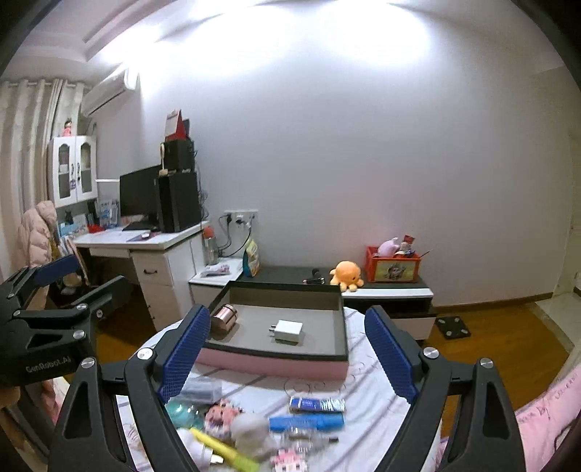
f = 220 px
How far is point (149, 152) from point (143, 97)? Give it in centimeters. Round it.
57 cm.
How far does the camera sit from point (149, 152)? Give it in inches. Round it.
58 in.
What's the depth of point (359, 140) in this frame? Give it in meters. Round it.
1.23 m.
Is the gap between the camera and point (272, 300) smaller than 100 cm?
Yes.
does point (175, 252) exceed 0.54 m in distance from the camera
Yes.
